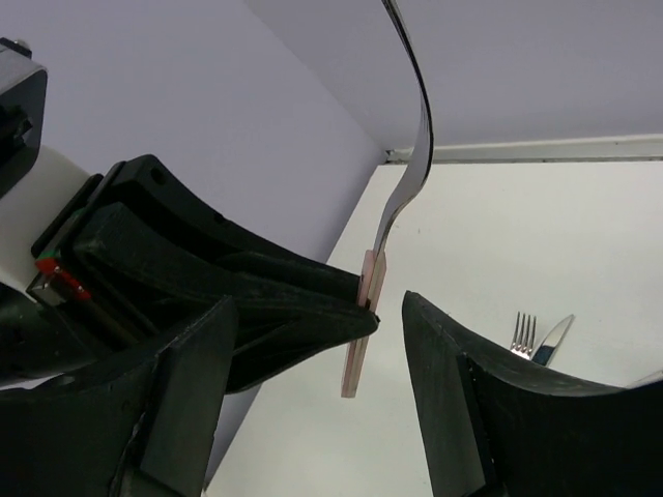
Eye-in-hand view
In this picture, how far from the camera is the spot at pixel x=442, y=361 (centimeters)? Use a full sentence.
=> The z-distance from the camera to the spot at pixel x=442, y=361 is 9.6cm.
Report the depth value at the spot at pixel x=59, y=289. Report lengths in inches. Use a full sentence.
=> Seen from the camera, the spot at pixel x=59, y=289 lies at a depth of 5.2in.
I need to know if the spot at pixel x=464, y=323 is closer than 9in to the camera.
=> nope
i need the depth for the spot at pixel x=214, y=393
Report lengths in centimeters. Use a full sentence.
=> The distance between the lens and the spot at pixel x=214, y=393 is 12.2cm.
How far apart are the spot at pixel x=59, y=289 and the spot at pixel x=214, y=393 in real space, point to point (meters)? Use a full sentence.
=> The vector from the spot at pixel x=59, y=289 to the spot at pixel x=214, y=393 has a length of 0.063m.
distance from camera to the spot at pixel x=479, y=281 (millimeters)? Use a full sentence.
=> The z-distance from the camera to the spot at pixel x=479, y=281 is 555mm.
